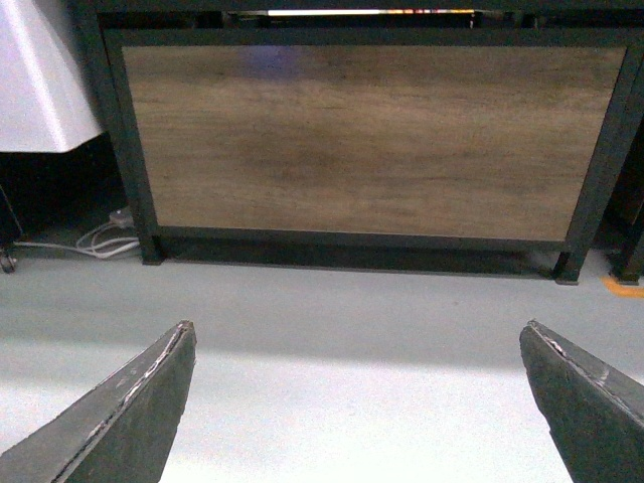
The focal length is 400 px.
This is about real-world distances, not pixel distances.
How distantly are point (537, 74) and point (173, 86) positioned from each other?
0.71 metres

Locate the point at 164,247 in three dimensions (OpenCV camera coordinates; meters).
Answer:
(-0.433, 0.002, 1.098)

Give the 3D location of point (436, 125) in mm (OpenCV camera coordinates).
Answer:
(230, -245, 807)

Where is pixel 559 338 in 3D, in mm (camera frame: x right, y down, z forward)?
(54, 21, 90)

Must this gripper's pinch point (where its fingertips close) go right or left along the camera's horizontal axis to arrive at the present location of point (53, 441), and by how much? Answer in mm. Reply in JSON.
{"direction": "left", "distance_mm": 50}

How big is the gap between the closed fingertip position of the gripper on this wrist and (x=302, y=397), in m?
0.65

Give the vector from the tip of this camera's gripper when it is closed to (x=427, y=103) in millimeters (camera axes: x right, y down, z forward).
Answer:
(199, -305, 687)

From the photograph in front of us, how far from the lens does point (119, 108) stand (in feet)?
2.79

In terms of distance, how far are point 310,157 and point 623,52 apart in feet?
2.01

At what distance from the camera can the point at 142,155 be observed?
90.4 centimetres

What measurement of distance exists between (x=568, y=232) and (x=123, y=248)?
1150 mm

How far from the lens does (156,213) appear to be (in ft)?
3.23

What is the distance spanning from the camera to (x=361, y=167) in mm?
868

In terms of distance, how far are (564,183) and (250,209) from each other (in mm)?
694

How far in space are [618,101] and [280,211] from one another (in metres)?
0.72

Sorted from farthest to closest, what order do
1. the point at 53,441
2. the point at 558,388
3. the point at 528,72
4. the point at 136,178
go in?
the point at 136,178 > the point at 528,72 > the point at 558,388 > the point at 53,441

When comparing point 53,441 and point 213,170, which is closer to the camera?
point 53,441

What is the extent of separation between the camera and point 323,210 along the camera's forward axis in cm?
93.2

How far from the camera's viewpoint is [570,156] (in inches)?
32.07

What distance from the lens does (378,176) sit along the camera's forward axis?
34.48 inches

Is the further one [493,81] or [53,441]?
[493,81]

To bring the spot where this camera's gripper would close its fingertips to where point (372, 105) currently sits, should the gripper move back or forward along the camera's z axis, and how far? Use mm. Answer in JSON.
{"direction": "forward", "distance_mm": 698}

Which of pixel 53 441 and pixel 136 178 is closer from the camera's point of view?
pixel 53 441

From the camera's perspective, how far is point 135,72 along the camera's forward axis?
31.80 inches

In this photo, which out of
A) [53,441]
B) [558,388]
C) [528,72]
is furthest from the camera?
[528,72]

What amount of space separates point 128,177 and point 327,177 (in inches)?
18.59

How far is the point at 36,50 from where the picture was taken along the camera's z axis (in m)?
0.74
